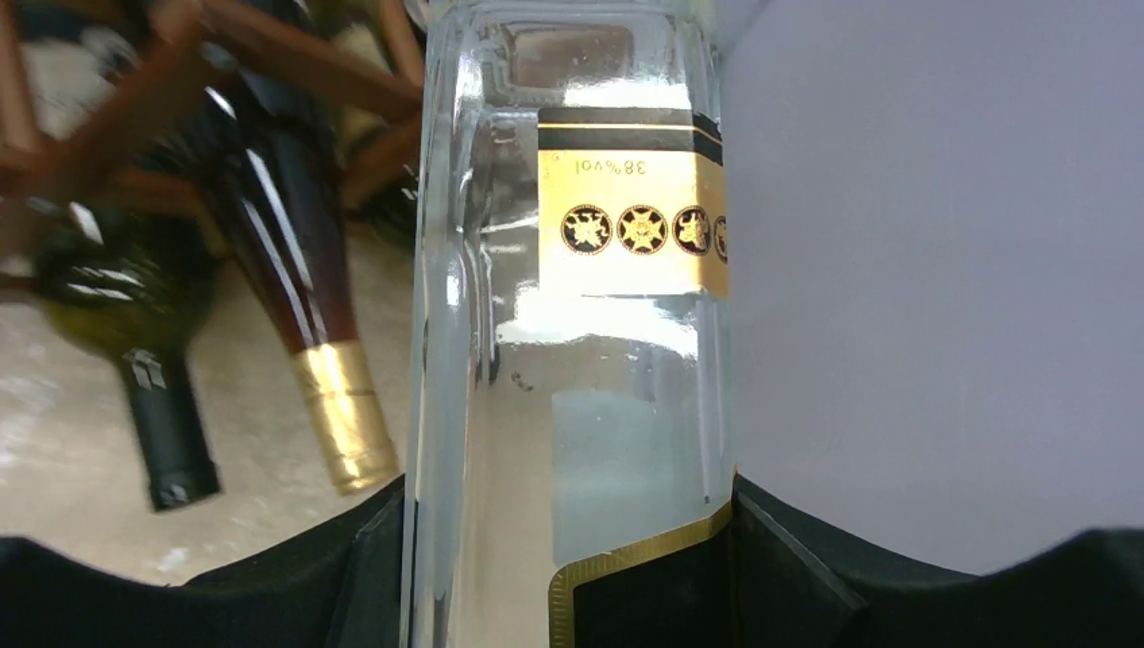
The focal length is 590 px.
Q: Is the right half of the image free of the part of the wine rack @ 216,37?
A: Yes
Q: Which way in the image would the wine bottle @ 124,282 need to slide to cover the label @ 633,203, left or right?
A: Right
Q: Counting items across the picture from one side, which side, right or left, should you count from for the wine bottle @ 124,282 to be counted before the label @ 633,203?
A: Left
